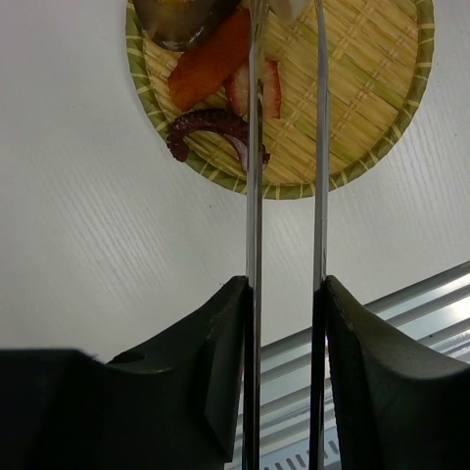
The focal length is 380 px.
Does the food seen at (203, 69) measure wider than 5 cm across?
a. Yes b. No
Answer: b
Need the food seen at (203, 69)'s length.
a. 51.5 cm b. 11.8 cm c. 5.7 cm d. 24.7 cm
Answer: c
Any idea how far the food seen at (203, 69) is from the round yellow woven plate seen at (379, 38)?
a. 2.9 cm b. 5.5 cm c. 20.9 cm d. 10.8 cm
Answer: d
